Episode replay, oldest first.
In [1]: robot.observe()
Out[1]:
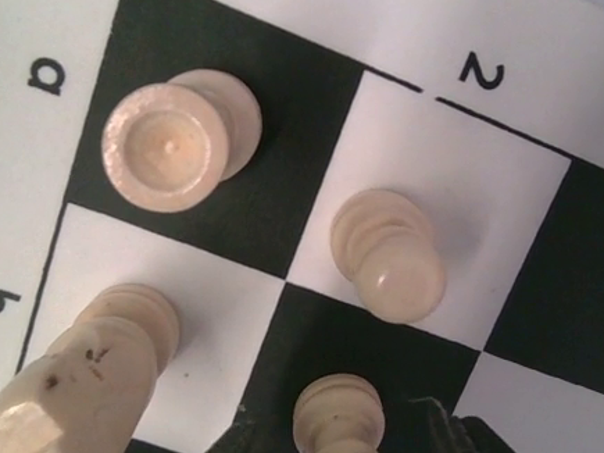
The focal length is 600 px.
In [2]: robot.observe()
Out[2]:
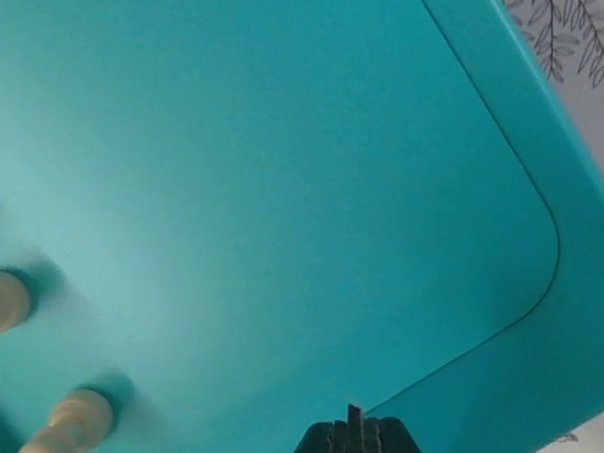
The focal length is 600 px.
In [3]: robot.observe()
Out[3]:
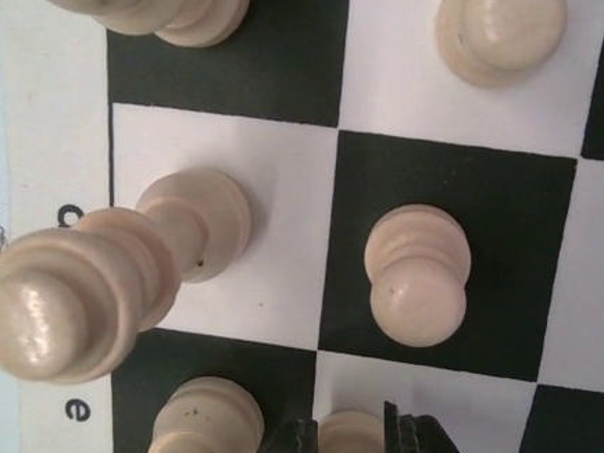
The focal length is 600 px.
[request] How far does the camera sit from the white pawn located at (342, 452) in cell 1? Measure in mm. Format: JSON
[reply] {"estimate_mm": 85}
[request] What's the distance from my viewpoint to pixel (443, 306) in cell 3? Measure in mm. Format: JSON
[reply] {"estimate_mm": 69}
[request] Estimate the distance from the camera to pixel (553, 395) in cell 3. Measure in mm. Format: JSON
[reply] {"estimate_mm": 97}
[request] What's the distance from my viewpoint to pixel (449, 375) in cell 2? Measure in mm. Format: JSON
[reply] {"estimate_mm": 153}
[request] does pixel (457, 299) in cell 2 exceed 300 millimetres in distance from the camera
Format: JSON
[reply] {"estimate": false}
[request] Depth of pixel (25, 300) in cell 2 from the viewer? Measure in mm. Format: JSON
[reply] {"estimate_mm": 162}
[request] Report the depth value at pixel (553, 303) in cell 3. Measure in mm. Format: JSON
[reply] {"estimate_mm": 93}
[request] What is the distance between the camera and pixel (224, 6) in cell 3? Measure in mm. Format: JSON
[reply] {"estimate_mm": 84}
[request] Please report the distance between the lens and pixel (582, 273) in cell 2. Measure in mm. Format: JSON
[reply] {"estimate_mm": 133}
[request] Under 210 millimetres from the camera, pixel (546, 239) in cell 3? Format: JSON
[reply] {"estimate": true}
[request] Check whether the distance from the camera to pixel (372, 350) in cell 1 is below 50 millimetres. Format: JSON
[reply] {"estimate": false}
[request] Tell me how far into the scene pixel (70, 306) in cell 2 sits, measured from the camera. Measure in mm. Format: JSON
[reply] {"estimate_mm": 164}
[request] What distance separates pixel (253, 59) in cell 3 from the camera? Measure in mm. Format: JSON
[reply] {"estimate_mm": 93}
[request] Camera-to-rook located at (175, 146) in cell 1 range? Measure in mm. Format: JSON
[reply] {"estimate_mm": 67}
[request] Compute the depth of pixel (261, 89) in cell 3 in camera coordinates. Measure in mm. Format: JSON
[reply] {"estimate_mm": 93}
